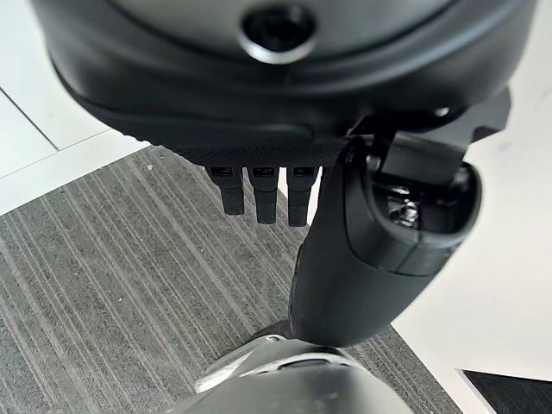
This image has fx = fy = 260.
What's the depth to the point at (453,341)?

around 44.1 centimetres

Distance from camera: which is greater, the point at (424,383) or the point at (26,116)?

the point at (424,383)

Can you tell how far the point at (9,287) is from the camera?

around 49.9 centimetres

